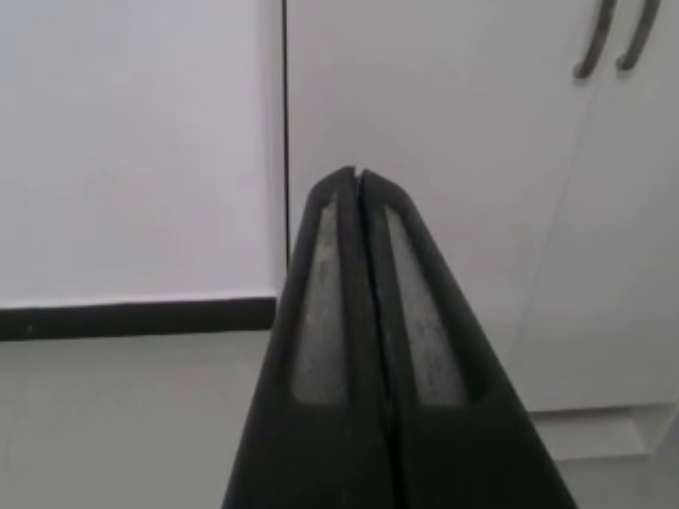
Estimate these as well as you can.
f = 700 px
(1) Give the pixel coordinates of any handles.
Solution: x=607, y=18
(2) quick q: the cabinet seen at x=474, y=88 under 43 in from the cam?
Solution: Yes.
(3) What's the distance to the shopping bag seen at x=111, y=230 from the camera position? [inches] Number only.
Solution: No shopping bag in this image.
